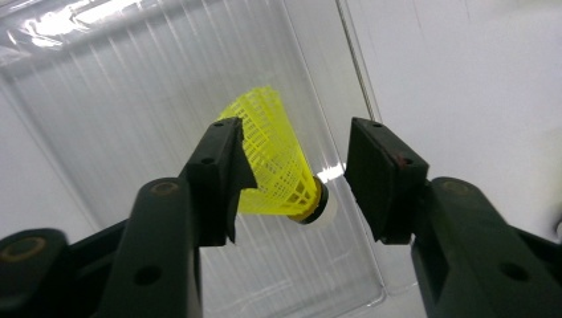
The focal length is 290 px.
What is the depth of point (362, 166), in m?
0.100
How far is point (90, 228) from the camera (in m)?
0.171
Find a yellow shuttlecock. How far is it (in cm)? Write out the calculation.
Pixel: (289, 195)
Edge pixels: (233, 103), (293, 219)
Apparent span = √((293 - 233)² + (219 - 103)²) = 131 px
Physical span ≈ 6.7 cm
Distance from the camera = focal length · physical span / apparent span = 290 · 6.7 / 131 = 14.8 cm
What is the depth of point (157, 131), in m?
0.163
